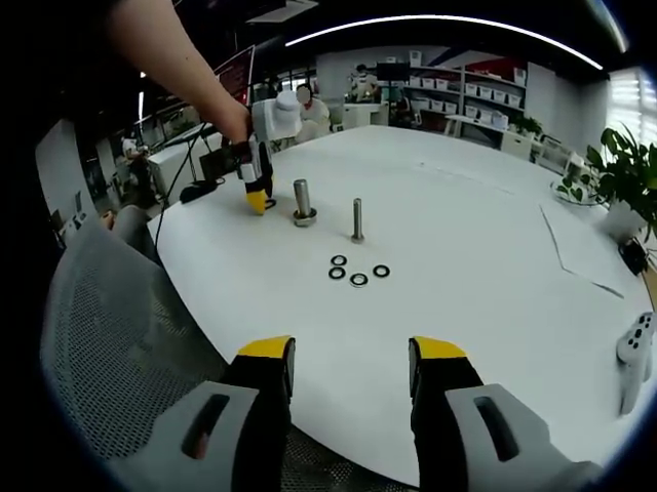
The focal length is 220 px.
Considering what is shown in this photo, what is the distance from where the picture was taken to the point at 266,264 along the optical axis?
0.259m

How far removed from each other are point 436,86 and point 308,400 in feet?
17.420

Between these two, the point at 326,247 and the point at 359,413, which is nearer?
the point at 359,413

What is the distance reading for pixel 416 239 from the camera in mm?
282

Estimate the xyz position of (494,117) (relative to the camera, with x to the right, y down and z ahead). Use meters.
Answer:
(2.130, -1.797, 2.077)

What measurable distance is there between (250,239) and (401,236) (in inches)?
8.59

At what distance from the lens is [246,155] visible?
0.283 meters

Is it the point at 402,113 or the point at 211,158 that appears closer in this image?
the point at 211,158

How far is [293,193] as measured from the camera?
16.30 inches

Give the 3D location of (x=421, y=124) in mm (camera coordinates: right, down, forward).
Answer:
(1688, -2584, 3897)

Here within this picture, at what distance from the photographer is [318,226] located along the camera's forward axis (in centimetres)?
31.8

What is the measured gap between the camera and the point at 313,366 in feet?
0.524

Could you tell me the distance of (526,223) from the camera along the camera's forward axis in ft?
0.990

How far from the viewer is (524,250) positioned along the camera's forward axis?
24.8cm

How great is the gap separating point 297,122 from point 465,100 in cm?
492.7

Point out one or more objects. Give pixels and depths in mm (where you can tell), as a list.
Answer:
- white controller (635, 358)
- thinner stud (357, 218): 264 mm
- mesh chair (113, 338)

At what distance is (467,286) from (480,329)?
5.7 centimetres

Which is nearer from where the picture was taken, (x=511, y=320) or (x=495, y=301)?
(x=511, y=320)
